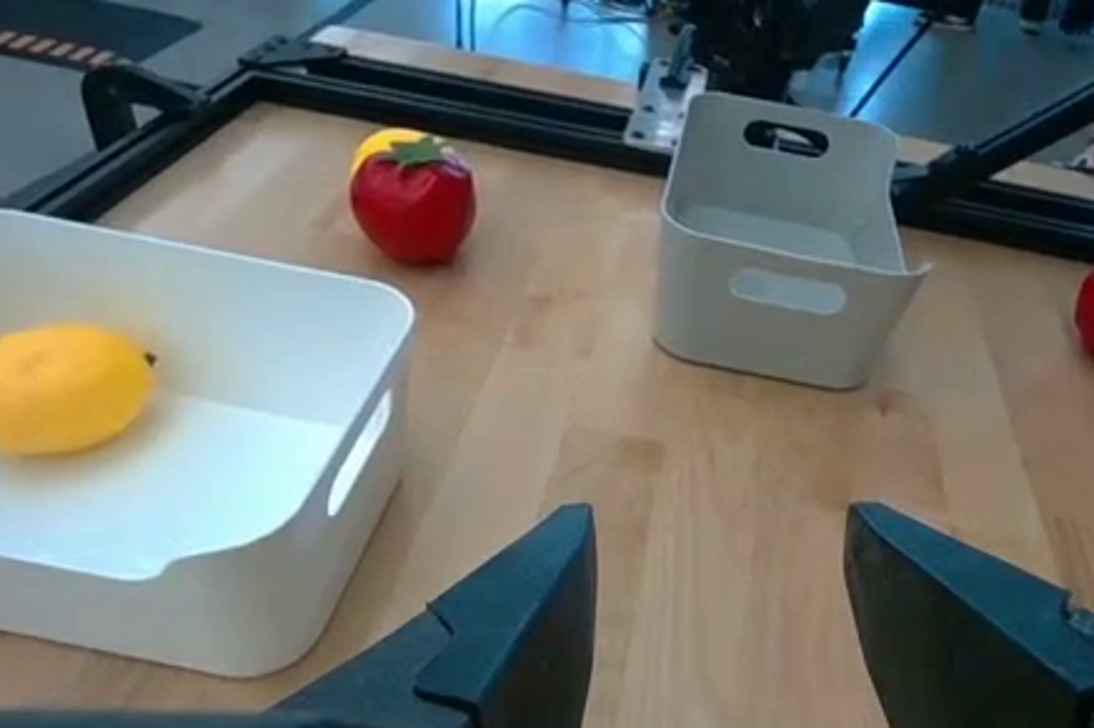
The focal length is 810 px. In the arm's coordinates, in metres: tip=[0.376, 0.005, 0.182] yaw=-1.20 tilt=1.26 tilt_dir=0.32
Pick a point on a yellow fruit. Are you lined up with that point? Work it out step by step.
Yellow fruit: pixel (51, 389)
Spot straight below the gripper: below the picture
Gap right in the picture ≈ -0.221 m
Gap up in the picture ≈ 0.172 m
Picture right, in the arm's axes = (cos(yaw), sin(yaw)) = (cos(-1.20), sin(-1.20)) = (0.362, -0.932)
Picture up, in the arm's axes = (-sin(yaw), cos(yaw)) = (0.932, 0.362)
Move = gap right · picture right + gap up · picture up = -0.221 · (0.362, -0.932) + 0.172 · (0.932, 0.362) = (0.080, 0.268) m
New position = tip + move = (0.376, 0.005) + (0.080, 0.268) = (0.456, 0.273) m
Distance to move = √(0.080² + 0.268²) = 0.280 m
Lined up (within 0.02 m)? 0.280 ≥ 0.02, so no
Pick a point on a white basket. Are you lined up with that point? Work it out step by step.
White basket: pixel (51, 526)
Spot straight below the gripper: below the picture
Gap right in the picture ≈ -0.214 m
Gap up in the picture ≈ 0.140 m
Picture right, in the arm's axes = (cos(yaw), sin(yaw)) = (cos(-1.20), sin(-1.20)) = (0.362, -0.932)
Picture up, in the arm's axes = (-sin(yaw), cos(yaw)) = (0.932, 0.362)
Move = gap right · picture right + gap up · picture up = -0.214 · (0.362, -0.932) + 0.140 · (0.932, 0.362) = (0.053, 0.250) m
New position = tip + move = (0.376, 0.005) + (0.053, 0.250) = (0.429, 0.255) m
Distance to move = √(0.053² + 0.250²) = 0.256 m
Lined up (within 0.02 m)? 0.256 ≥ 0.02, so no
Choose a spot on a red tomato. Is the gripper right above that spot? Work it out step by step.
Red tomato: pixel (414, 193)
Spot straight below the gripper: below the picture
Gap right in the picture ≈ -0.122 m
Gap up in the picture ≈ 0.347 m
Picture right, in the arm's axes = (cos(yaw), sin(yaw)) = (cos(-1.20), sin(-1.20)) = (0.362, -0.932)
Picture up, in the arm's axes = (-sin(yaw), cos(yaw)) = (0.932, 0.362)
Move = gap right · picture right + gap up · picture up = -0.122 · (0.362, -0.932) + 0.347 · (0.932, 0.362) = (0.279, 0.239) m
New position = tip + move = (0.376, 0.005) + (0.279, 0.239) = (0.655, 0.244) m
Distance to move = √(0.279² + 0.239²) = 0.367 m
Lined up (within 0.02 m)? 0.367 ≥ 0.02, so no
